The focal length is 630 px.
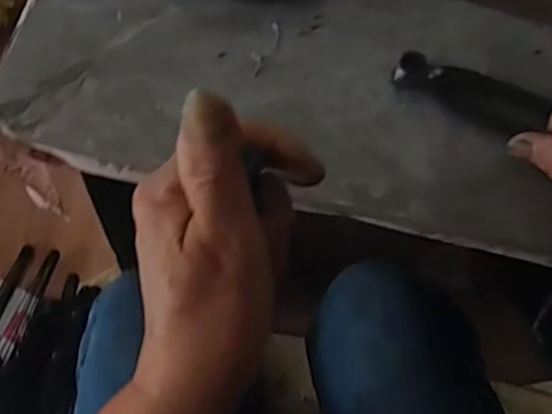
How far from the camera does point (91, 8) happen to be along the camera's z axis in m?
0.431

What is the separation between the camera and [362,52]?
0.432 meters

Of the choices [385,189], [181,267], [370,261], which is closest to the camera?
[181,267]

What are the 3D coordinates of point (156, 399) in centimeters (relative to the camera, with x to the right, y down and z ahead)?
(-4.5, 7.0, 23.6)

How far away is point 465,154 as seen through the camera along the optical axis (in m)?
0.409

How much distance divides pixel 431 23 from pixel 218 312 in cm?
30.0

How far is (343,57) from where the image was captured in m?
0.430

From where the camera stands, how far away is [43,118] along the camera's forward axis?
39.1 centimetres

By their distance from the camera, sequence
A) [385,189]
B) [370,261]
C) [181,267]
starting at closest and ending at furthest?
[181,267]
[385,189]
[370,261]

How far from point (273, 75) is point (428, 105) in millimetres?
102

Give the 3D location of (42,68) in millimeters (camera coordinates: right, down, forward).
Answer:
(-158, -94, 403)

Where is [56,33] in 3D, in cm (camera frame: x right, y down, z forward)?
(-15.4, -12.1, 41.7)

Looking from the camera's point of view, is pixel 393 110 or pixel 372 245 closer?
pixel 393 110

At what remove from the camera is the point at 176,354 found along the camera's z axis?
0.759 ft

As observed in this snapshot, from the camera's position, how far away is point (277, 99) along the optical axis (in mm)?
409

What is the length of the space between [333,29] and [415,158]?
109mm

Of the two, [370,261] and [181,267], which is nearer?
[181,267]

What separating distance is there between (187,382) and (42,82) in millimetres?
255

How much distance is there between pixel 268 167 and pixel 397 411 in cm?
32.3

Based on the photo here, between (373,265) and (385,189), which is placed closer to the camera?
(385,189)

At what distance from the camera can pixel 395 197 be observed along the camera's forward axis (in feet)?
1.298

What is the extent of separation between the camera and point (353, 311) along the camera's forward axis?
558mm

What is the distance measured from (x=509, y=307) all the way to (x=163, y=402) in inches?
40.02
